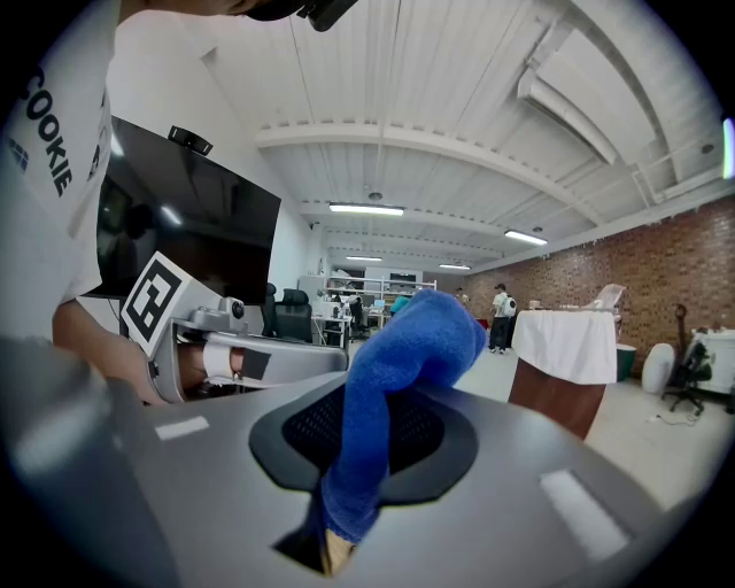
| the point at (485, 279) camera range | 494 cm |
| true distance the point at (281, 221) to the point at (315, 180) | 84 cm |
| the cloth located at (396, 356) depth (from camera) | 8 cm |
